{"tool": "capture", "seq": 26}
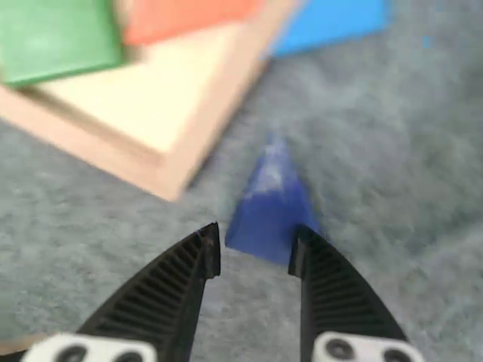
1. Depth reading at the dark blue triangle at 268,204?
0.117 meters
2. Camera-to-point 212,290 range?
0.141 meters
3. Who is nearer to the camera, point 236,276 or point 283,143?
point 283,143
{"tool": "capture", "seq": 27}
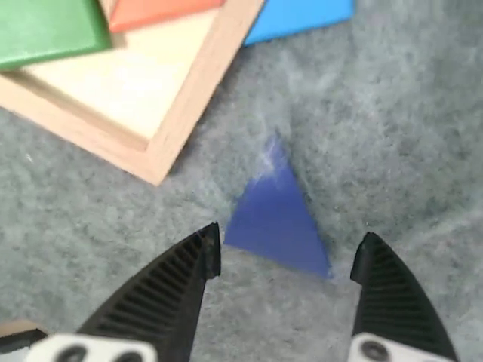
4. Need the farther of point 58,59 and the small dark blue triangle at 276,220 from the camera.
the small dark blue triangle at 276,220
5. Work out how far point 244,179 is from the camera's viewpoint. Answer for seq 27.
0.130 meters
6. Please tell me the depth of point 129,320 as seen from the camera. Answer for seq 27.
0.082 meters
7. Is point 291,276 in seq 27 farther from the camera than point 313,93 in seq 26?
yes
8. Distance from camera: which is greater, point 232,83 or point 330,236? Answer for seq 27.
point 330,236
